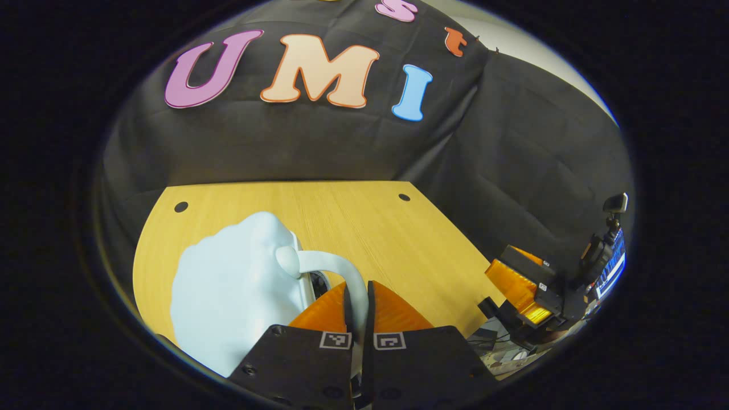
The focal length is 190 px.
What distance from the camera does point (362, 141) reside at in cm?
64.4

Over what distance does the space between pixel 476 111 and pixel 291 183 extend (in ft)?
3.199

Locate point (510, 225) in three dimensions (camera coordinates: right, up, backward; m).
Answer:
(0.747, -0.094, -0.709)

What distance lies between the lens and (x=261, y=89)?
338 millimetres

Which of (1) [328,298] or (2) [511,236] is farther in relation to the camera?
(2) [511,236]

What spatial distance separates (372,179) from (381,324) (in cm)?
78.4

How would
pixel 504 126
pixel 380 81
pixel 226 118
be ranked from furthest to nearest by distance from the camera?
pixel 504 126
pixel 380 81
pixel 226 118

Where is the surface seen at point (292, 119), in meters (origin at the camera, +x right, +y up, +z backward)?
(-0.220, 0.311, -0.464)

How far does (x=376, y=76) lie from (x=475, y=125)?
1.981 feet

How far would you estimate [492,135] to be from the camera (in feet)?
2.356

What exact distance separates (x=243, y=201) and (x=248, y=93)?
37.6 centimetres

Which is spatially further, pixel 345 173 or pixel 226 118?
pixel 345 173

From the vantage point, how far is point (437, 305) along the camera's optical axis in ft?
1.215

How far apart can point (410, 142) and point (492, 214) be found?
60.3cm

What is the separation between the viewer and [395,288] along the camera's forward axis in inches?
15.49

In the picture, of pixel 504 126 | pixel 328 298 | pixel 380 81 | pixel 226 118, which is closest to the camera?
pixel 328 298

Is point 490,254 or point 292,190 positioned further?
point 490,254

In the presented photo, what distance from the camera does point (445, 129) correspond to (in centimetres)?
75.7

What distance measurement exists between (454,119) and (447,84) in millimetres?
219

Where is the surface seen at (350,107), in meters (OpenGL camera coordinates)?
(-0.046, 0.381, -0.515)

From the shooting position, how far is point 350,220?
22.13 inches

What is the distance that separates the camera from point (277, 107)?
41.1 centimetres

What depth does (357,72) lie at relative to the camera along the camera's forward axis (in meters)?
0.421
